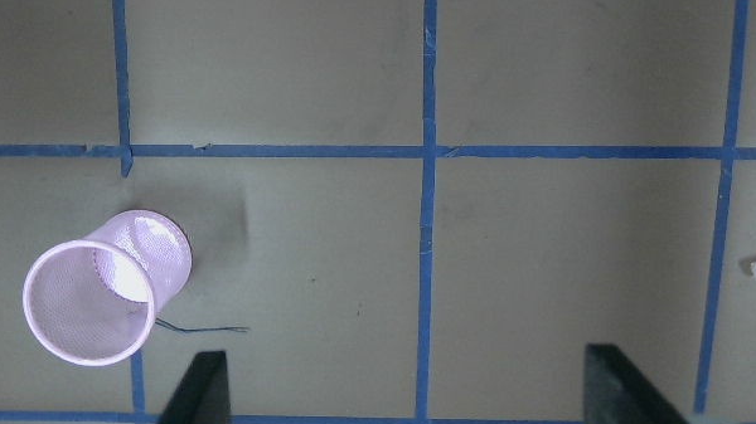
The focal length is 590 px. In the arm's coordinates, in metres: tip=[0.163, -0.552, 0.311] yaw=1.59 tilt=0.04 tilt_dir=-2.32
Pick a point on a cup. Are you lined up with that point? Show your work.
Cup: pixel (105, 283)
Where the gripper would land: (385, 186)
Offset right in the image ≈ -0.237 m
Offset up in the image ≈ -0.076 m
Image right, in the arm's axes = (cos(yaw), sin(yaw)) = (cos(1.59), sin(1.59)) = (-0.019, 1.000)
Image up, in the arm's axes = (-sin(yaw), cos(yaw)) = (-1.000, -0.019)
Move = offset right * image right + offset up * image up = -0.237 * (-0.019, 1.000) + (-0.076) * (-1.000, -0.019) = (0.081, -0.236) m
New position = tip + move = (0.163, -0.552) + (0.081, -0.236) = (0.244, -0.788) m
Distance to move = sqrt(0.081^2 + (-0.236)^2) = 0.250 m
Lined up (within 0.02 m)? 0.250 >= 0.02, so no
